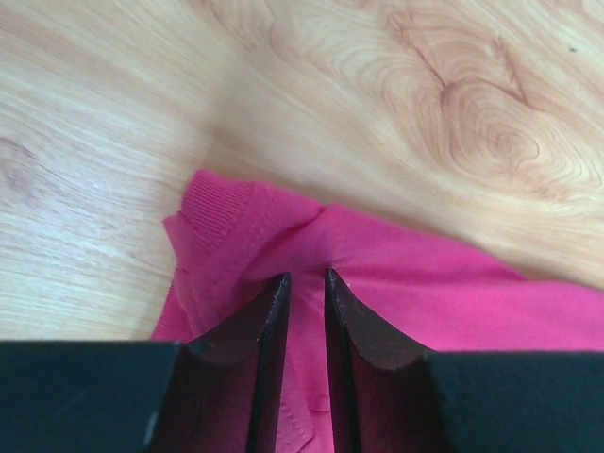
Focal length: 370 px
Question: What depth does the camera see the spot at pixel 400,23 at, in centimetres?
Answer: 13.7

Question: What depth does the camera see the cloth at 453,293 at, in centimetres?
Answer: 18.2

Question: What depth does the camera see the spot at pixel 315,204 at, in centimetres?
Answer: 14.4

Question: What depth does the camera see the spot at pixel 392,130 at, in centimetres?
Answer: 14.9

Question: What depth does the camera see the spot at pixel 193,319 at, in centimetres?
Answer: 14.5

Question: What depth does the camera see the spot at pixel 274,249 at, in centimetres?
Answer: 14.5

